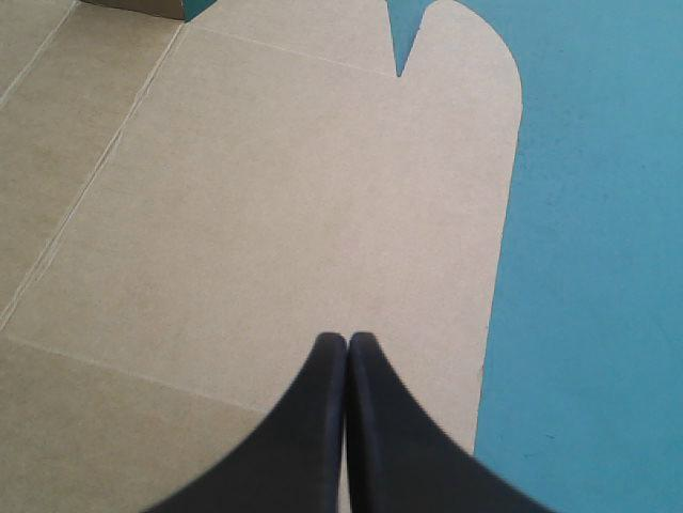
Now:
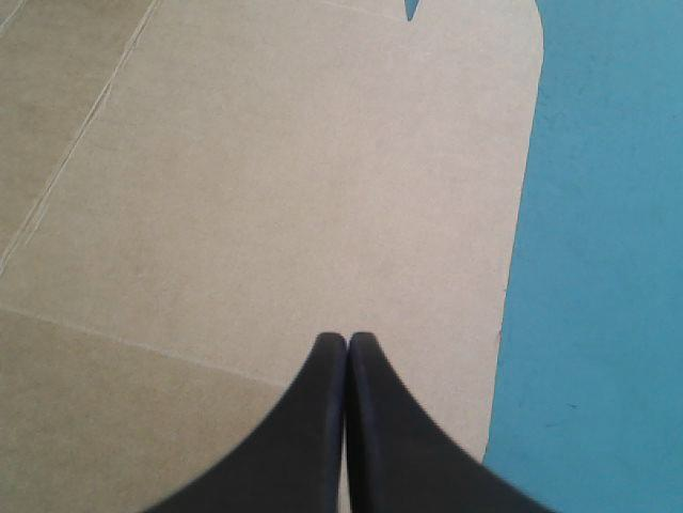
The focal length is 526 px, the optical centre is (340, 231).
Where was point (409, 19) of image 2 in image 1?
[398, 75]
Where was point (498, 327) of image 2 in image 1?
[481, 362]
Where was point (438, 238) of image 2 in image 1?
[425, 278]
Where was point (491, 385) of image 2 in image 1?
[474, 417]
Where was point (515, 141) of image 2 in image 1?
[496, 188]
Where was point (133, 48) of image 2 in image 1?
[144, 98]
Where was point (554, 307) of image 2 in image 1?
[532, 343]
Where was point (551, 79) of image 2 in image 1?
[528, 131]
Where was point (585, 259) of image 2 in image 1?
[561, 298]
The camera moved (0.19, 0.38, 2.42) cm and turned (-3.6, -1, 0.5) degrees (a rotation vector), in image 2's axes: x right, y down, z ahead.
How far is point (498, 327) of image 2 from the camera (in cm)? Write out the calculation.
Match in image 1: (481, 362)
Lens distortion: small
With the camera's turn undone = (481, 362) rotated by (3.6, 1, -0.5) degrees = (490, 327)
Parallax in x = 490 - 498 = -8 px, too small to triangulate
Estimated depth ~ 30.2 cm
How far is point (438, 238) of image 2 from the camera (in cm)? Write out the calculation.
Match in image 1: (425, 278)
Lens distortion: small
With the camera's turn undone = (425, 278) rotated by (3.6, 1, -0.5) degrees = (434, 244)
Parallax in y = 244 - 238 = 6 px, too small to triangulate
Estimated depth ~ 32.3 cm
